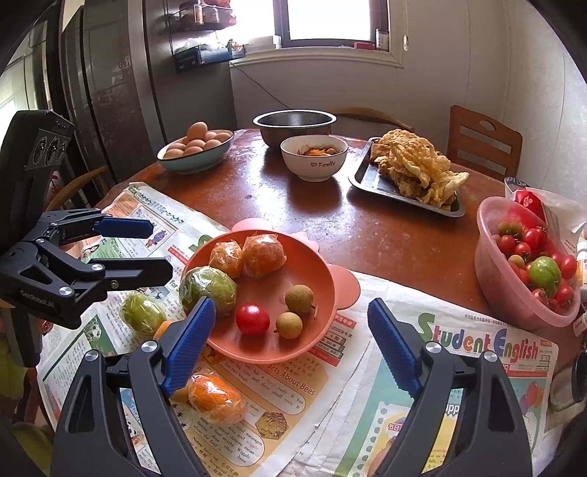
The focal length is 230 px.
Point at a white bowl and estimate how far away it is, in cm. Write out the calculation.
Position in the image: (308, 168)
Edge pixels: (283, 158), (345, 158)
Apparent size = 345 - 283 = 62 px
True size ≈ 9.8 cm
Distance from the camera = focal length * true size / apparent size = 230 * 9.8 / 62 = 36.4 cm
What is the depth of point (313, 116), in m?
0.503
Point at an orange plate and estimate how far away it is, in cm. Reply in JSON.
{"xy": [304, 267], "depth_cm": 22.6}
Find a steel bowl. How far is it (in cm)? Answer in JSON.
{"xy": [278, 126], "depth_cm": 39.9}
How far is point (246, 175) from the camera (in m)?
0.408
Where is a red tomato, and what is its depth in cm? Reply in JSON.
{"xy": [253, 320], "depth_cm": 17.4}
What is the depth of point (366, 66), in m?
0.796
